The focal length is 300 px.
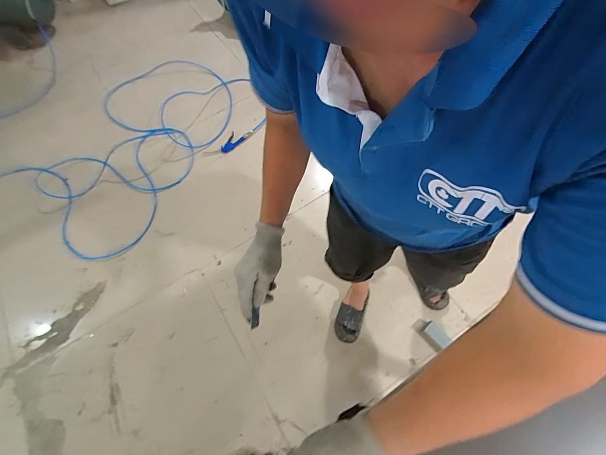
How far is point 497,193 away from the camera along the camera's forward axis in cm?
22.5

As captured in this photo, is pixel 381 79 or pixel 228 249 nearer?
pixel 381 79

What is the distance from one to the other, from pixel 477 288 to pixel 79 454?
5.210 feet

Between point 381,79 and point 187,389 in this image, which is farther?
point 187,389

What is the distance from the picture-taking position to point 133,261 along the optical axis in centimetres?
137.1

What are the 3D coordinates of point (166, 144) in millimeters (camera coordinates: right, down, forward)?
(-704, -429, 1562)

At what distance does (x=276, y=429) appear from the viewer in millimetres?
1076

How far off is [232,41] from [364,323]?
1953 mm

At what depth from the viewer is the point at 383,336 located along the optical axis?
1.187 meters

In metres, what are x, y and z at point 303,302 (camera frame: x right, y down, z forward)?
(0.001, 0.308, 1.252)

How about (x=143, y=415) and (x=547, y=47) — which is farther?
(x=143, y=415)

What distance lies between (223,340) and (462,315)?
954mm

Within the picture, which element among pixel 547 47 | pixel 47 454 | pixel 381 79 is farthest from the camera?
pixel 47 454

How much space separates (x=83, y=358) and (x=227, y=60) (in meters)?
1.867

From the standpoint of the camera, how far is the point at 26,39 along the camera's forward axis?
5.443 ft

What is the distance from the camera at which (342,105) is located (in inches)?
8.68

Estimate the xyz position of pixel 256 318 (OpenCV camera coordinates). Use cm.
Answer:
(-7.5, 14.7, 48.9)

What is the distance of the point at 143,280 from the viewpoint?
133.5cm

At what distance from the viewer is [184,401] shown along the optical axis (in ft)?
3.674

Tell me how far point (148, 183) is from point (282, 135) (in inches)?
49.43

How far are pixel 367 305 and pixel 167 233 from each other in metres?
0.961

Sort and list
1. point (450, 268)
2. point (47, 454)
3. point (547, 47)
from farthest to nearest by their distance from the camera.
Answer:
point (47, 454)
point (450, 268)
point (547, 47)

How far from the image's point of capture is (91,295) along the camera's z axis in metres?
1.309
